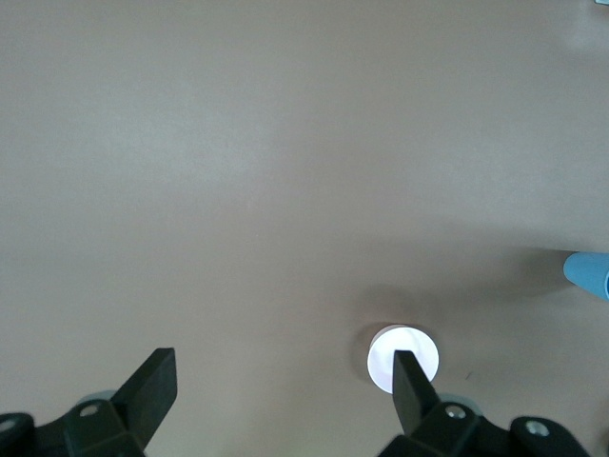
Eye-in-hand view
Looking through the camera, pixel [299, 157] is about 60.9 centimetres away.
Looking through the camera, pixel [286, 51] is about 58.8 centimetres away.
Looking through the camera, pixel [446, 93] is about 59.8 centimetres away.
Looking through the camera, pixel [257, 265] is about 63.1 centimetres away.
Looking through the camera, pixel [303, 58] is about 59.0 centimetres away.
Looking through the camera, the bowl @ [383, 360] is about 63.5 centimetres away.
